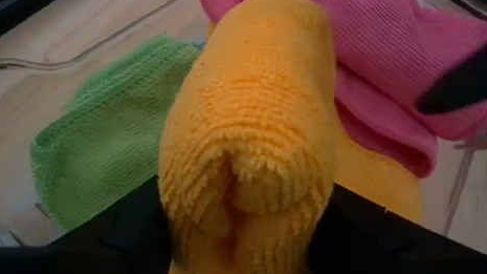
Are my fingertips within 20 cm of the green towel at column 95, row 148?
yes
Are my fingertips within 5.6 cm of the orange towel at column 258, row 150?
yes
